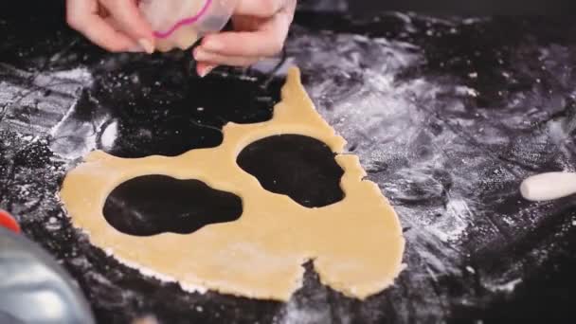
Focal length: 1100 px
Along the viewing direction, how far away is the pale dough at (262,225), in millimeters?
The pale dough at (262,225) sits about 1007 mm away.
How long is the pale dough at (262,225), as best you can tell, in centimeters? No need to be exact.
About 31 cm.
